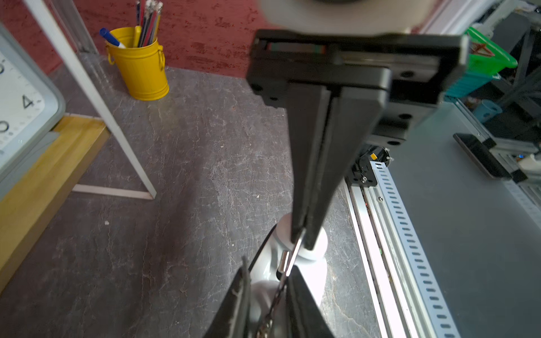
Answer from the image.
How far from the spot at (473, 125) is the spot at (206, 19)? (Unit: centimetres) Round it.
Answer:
93
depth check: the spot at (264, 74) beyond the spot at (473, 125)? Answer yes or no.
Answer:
No
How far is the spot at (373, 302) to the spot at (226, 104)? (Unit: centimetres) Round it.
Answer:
50
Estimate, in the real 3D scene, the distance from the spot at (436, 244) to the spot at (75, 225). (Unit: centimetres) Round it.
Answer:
63
